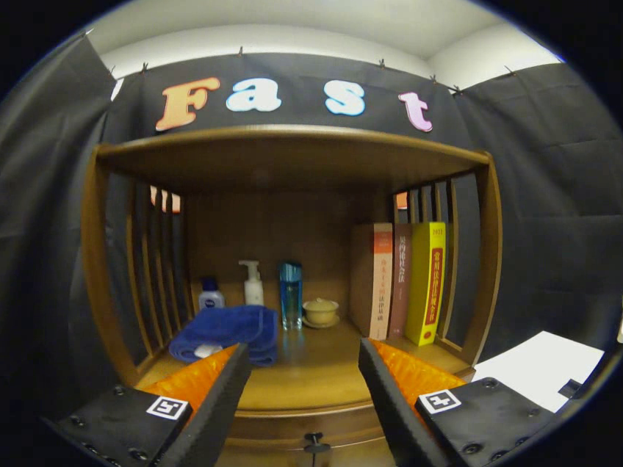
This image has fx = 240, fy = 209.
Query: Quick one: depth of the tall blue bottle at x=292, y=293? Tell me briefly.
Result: About 21.4 inches from the camera.
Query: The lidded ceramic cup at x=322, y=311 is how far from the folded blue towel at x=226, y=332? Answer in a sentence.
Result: It comes to 9.0 inches.
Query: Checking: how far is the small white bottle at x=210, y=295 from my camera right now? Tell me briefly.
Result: Maybe 20.5 inches.
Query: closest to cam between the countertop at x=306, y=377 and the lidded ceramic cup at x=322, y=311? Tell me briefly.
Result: the countertop
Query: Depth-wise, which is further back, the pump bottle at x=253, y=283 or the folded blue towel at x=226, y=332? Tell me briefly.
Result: Farther: the pump bottle
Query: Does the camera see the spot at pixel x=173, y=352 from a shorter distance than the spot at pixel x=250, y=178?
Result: yes
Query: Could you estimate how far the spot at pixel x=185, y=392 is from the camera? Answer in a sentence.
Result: The depth is 2.7 inches.
